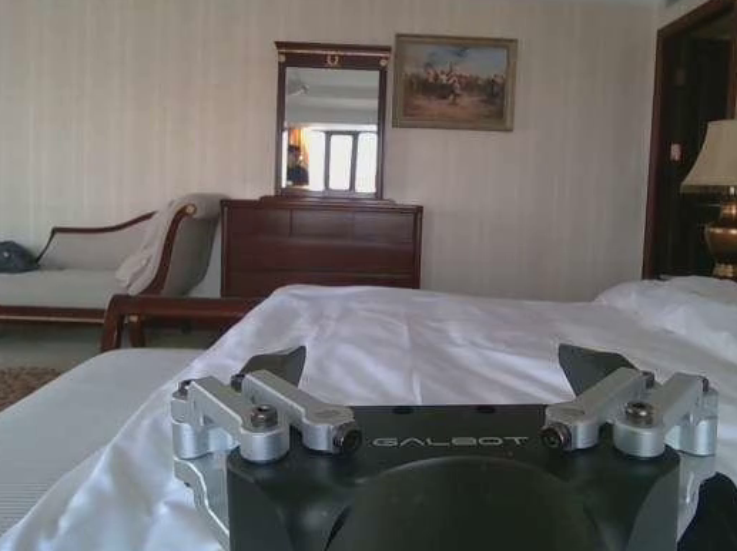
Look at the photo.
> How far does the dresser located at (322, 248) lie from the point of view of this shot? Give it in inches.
127.5in
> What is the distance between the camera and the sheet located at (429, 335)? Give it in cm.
122.8cm
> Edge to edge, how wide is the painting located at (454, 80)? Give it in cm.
79.1cm
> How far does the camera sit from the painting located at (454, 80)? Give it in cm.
368.8cm
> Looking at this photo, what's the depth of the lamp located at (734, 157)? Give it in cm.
241.1cm
